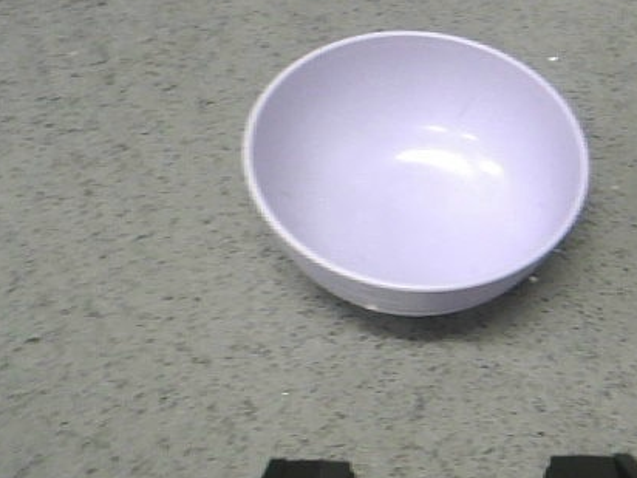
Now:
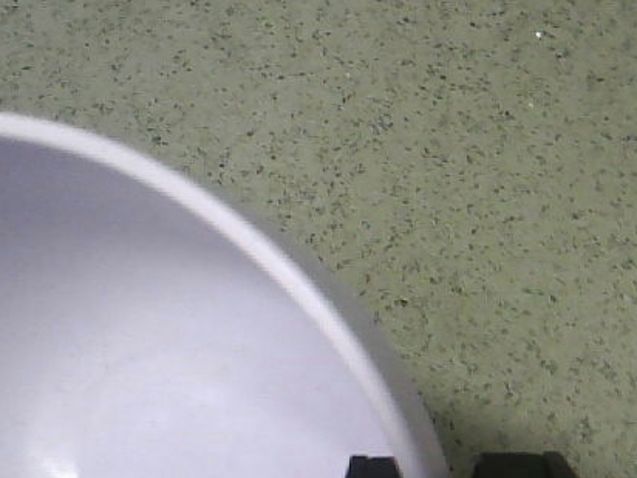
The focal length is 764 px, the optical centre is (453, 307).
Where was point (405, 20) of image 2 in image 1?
[3, 86]
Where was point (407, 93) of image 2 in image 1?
[13, 149]
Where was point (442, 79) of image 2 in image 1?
[50, 130]
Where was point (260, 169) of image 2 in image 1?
out of view
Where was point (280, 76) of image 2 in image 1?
out of view
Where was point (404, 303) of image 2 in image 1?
[39, 342]
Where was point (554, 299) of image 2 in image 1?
[198, 300]
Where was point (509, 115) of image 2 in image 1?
[125, 149]
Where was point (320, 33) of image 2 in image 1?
out of view
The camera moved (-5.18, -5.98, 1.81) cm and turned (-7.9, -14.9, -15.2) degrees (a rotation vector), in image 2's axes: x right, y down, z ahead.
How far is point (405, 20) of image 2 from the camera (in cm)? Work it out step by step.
Same point in image 1: (3, 86)
Lens distortion: small
With the camera's turn undone = (3, 86) rotated by (7.9, 14.9, 15.2) degrees = (301, -87)
Disparity in y = -87 − 20 = -107 px
Pixels from centre = -87 − 307 = -394 px
Depth = (focal length × move down − pixels from centre × move ahead) / disparity = (764 × (-5.98) − (-394) × 1.81) / (-107) = (-4568.72 − (-713.14)) / (-107) = -3855.58 / (-107) = 36.0 cm
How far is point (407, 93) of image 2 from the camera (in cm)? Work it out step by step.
Same point in image 1: (13, 149)
Lens distortion: small
With the camera's turn undone = (13, 149) rotated by (7.9, 14.9, 15.2) degrees = (297, -23)
Disparity in y = -23 − 93 = -116 px
Pixels from centre = -23 − 307 = -330 px
Depth = (focal length × move down − pixels from centre × move ahead) / disparity = (764 × (-5.98) − (-330) × 1.81) / (-116) = (-4568.72 − (-597.3)) / (-116) = -3971.42 / (-116) = 34.2 cm
